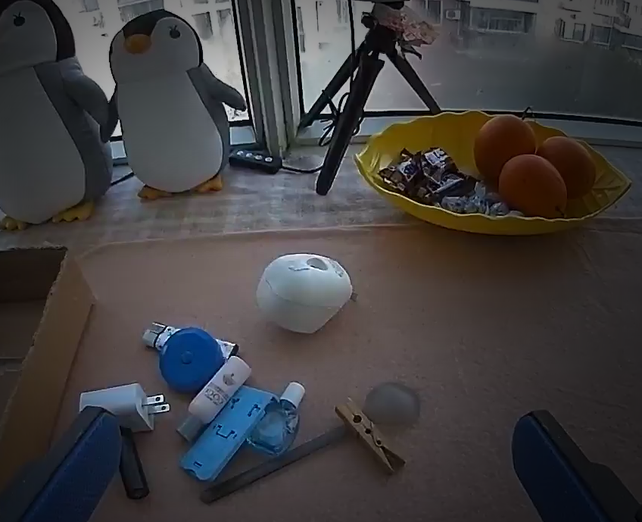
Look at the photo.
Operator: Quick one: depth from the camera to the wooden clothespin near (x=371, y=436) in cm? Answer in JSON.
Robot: {"answer_cm": 28}
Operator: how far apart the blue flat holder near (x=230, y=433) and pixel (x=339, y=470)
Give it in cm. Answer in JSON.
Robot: {"answer_cm": 8}
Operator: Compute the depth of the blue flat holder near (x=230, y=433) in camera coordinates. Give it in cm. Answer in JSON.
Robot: {"answer_cm": 29}
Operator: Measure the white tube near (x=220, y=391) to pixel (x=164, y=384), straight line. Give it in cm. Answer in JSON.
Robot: {"answer_cm": 6}
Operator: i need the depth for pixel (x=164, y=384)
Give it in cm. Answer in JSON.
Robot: {"answer_cm": 34}
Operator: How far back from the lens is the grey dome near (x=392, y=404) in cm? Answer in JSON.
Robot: {"answer_cm": 31}
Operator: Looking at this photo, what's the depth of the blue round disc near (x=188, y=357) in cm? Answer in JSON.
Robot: {"answer_cm": 33}
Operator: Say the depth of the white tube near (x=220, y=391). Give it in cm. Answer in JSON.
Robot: {"answer_cm": 31}
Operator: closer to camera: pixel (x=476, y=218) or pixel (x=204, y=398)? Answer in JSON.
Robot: {"answer": "pixel (x=204, y=398)"}
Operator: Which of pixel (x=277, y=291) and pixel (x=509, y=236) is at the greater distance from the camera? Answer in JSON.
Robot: {"answer": "pixel (x=509, y=236)"}
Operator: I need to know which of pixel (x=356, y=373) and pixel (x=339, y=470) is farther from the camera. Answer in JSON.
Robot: {"answer": "pixel (x=356, y=373)"}
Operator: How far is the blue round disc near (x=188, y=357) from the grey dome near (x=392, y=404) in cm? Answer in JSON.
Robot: {"answer_cm": 15}
